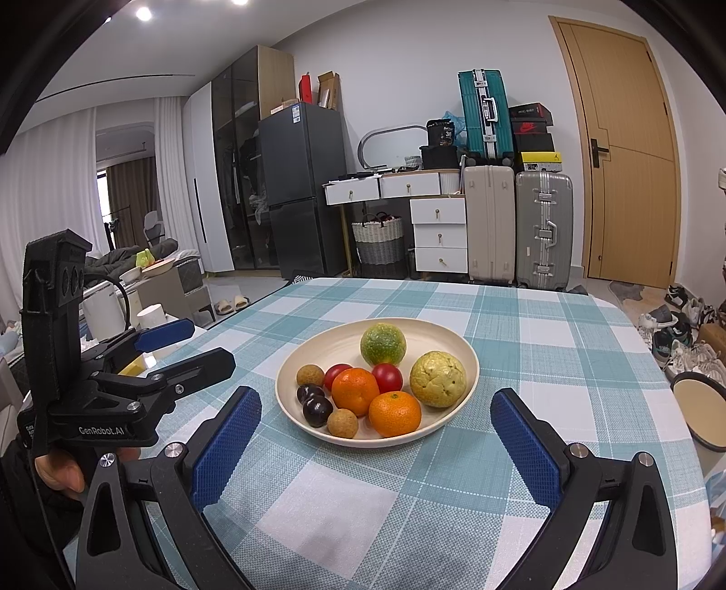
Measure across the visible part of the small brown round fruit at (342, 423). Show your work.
Physical size ≈ 2.3 cm
Edges: (327, 420), (358, 426)
Apparent size = √((358 − 327)² + (426 − 420)²) = 32 px
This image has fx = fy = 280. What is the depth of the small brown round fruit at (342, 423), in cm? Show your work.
Distance = focal length × physical size ÷ apparent size = 280 × 2.3 ÷ 32 = 20.1 cm
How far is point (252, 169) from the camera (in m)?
2.109
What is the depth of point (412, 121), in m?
1.721
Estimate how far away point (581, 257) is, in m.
1.636
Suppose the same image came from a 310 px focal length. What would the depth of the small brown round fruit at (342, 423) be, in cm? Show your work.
Distance = focal length × physical size ÷ apparent size = 310 × 2.3 ÷ 32 = 22.3 cm
